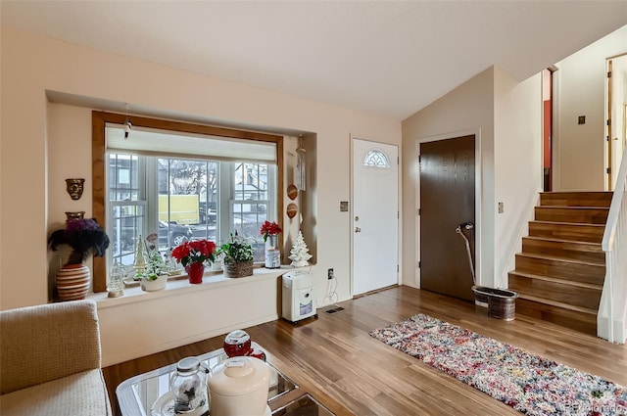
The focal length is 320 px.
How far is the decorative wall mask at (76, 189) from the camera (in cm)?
253.9
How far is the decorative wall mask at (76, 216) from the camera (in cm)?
250.9
